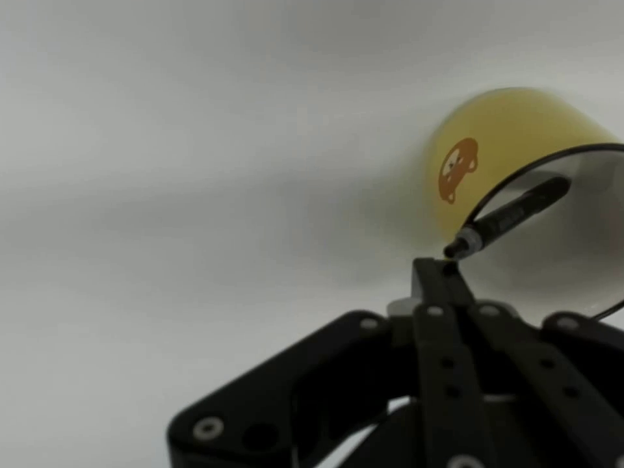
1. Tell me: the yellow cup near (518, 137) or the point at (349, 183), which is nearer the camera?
the yellow cup near (518, 137)
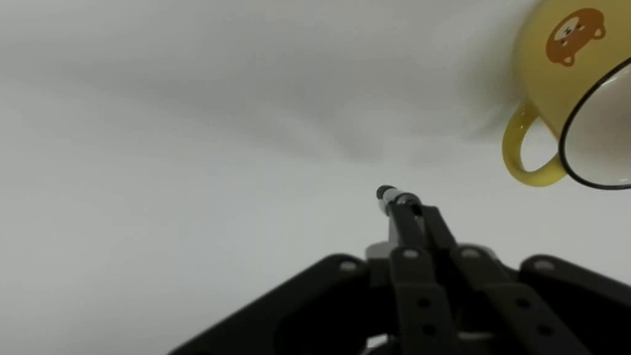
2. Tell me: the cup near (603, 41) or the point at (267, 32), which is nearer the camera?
the cup near (603, 41)
